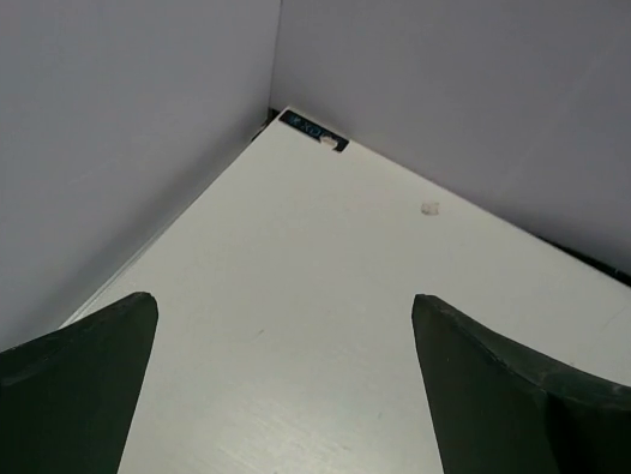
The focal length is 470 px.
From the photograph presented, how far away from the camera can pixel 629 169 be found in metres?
0.589

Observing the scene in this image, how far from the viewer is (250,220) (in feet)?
1.984

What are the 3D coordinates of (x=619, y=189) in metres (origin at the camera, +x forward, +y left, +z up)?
(0.612, -0.388, 0.061)

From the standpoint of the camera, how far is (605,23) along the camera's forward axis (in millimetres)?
498

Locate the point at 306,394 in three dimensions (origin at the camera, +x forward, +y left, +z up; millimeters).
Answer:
(488, 10, -165)

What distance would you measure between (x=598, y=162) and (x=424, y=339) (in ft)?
1.888

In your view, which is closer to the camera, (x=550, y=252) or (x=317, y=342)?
(x=317, y=342)

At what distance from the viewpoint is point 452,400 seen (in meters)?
0.114

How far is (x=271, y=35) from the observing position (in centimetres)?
65.3

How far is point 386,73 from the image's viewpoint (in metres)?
0.642

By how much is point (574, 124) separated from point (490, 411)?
589 mm

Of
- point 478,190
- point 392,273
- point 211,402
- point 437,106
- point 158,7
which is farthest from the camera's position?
point 478,190

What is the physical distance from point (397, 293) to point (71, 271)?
0.377 metres

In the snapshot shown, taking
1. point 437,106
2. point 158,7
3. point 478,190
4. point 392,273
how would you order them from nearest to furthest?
1. point 158,7
2. point 392,273
3. point 437,106
4. point 478,190

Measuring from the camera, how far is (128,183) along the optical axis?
521 millimetres

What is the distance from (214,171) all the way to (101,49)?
0.282m

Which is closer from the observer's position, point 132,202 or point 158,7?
point 158,7

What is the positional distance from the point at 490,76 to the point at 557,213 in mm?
225

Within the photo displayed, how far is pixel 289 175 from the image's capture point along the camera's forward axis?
66.2 cm

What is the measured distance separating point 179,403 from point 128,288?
0.144 m

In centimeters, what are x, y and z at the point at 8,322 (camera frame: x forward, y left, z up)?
(45.0, 30.4, -8.4)

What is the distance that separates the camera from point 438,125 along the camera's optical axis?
661 mm

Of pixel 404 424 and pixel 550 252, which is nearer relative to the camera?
pixel 404 424
